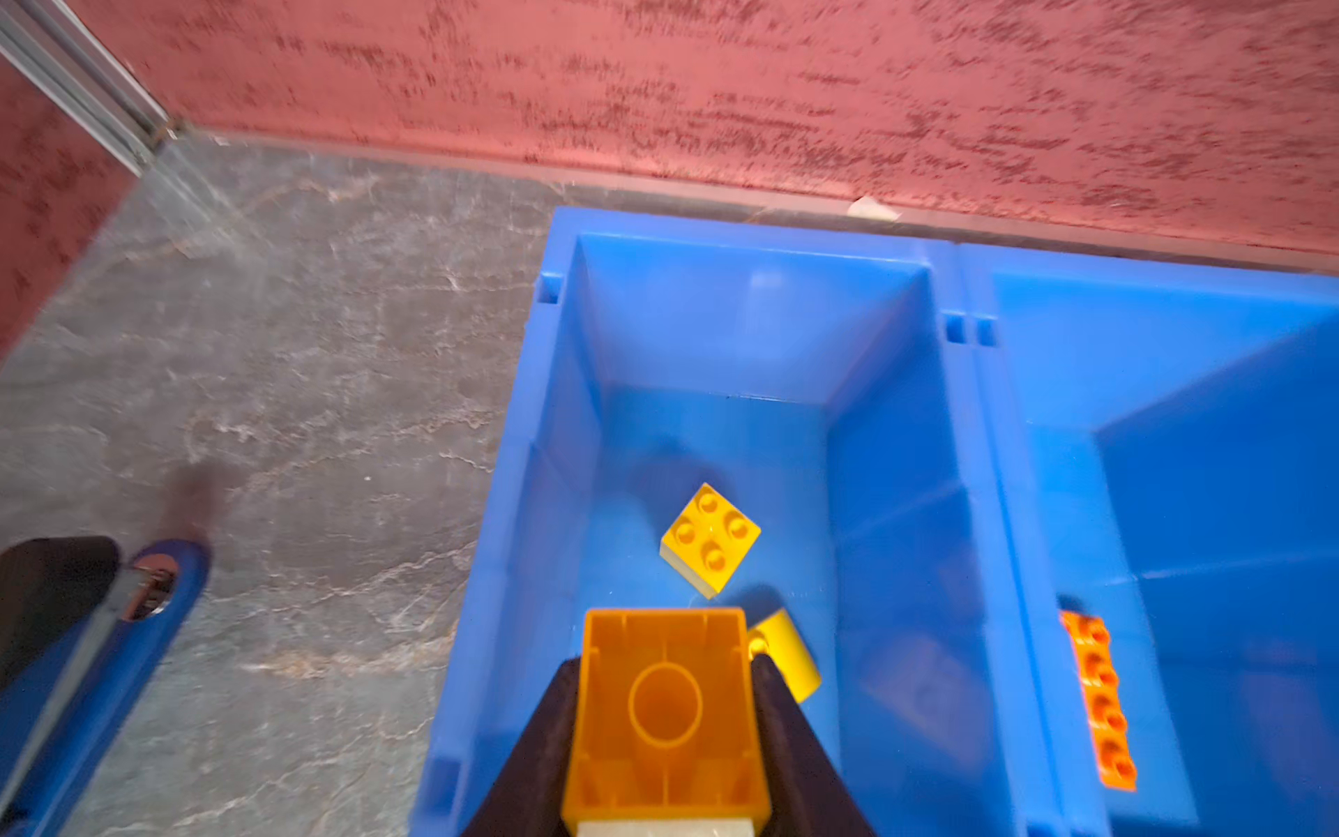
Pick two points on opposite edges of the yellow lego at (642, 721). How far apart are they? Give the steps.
Actual size ≈ 3.1 cm
Edges: (574, 723), (755, 719)
Size in pixels = √((755 − 574)² + (723 − 719)²) = 181 px
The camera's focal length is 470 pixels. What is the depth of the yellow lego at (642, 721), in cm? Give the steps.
Distance from the camera = focal length × actual size ÷ size in pixels = 470 × 3.1 ÷ 181 = 8.0 cm
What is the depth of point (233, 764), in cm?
20.4
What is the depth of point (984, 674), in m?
0.124
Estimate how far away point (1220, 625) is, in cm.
20.0
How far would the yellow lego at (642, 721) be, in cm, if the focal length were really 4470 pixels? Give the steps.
Distance from the camera = focal length × actual size ÷ size in pixels = 4470 × 3.1 ÷ 181 = 76.6 cm
